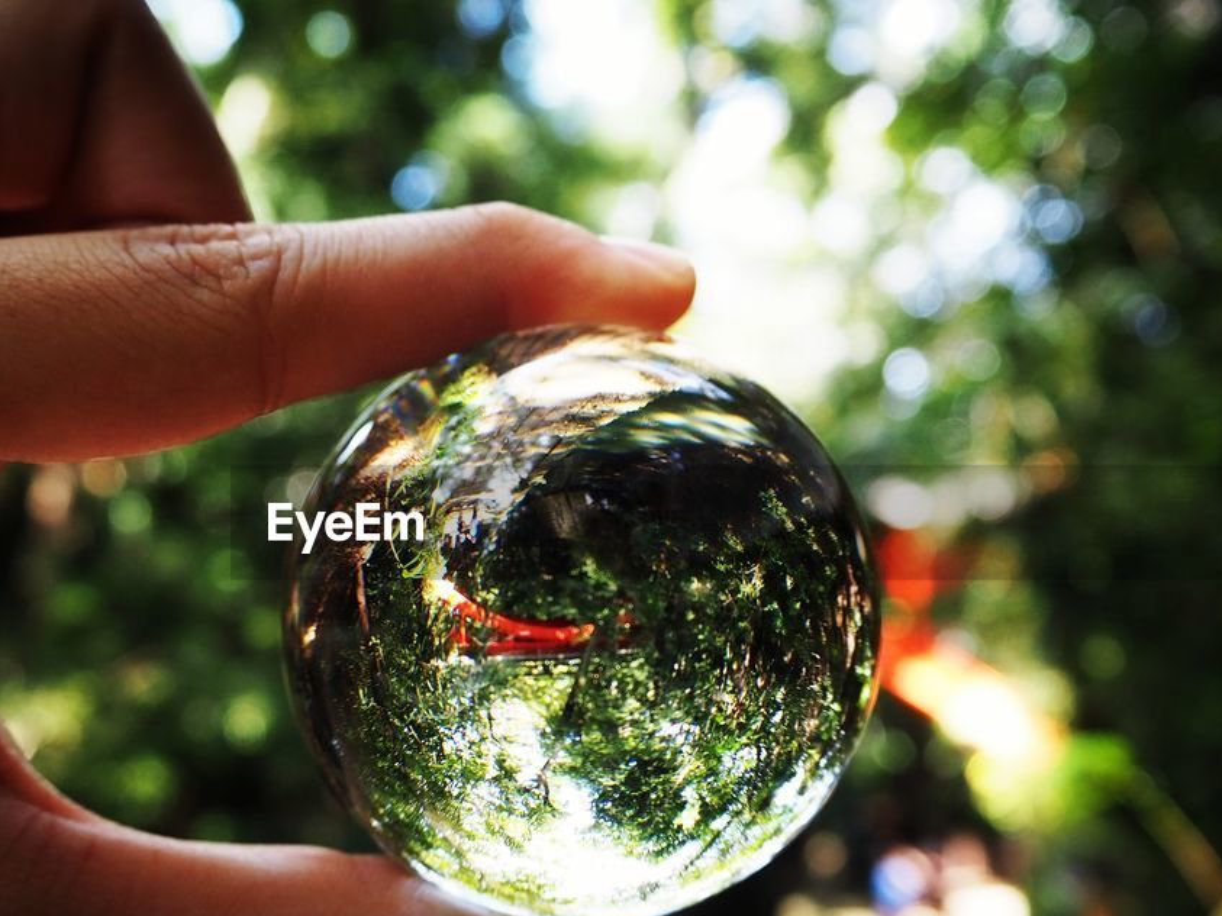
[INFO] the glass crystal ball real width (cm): 5.5
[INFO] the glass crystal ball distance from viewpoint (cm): 11.9
